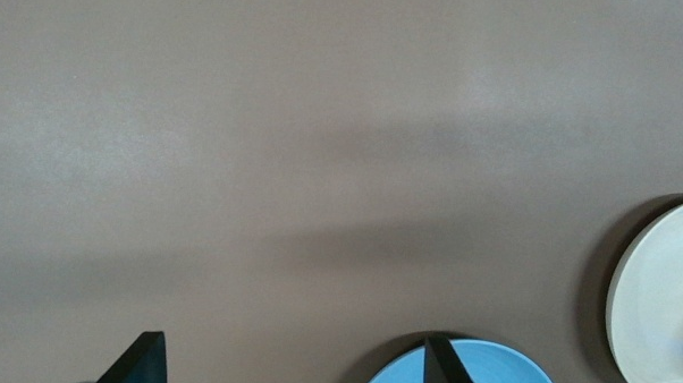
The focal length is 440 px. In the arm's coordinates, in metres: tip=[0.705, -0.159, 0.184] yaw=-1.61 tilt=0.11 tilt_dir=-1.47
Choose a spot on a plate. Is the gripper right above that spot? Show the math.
Plate: at (643, 316)
Where the gripper would land: (284, 252)
Gap right in the image ≈ 0.312 m
Gap up in the image ≈ -0.069 m
Image right, in the arm's axes = (cos(yaw), sin(yaw)) = (cos(-1.61), sin(-1.61)) = (-0.039, -0.999)
Image up, in the arm's axes = (-sin(yaw), cos(yaw)) = (0.999, -0.039)
Move = gap right · image right + gap up · image up = 0.312 · (-0.039, -0.999) + (-0.069) · (0.999, -0.039) = (-0.081, -0.309) m
New position = tip + move = (0.705, -0.159) + (-0.081, -0.309) = (0.624, -0.468) m
Length of the move = √((-0.081)² + (-0.309)²) = 0.319 m
Lined up (within 0.02 m)? 0.319 ≥ 0.02, so no
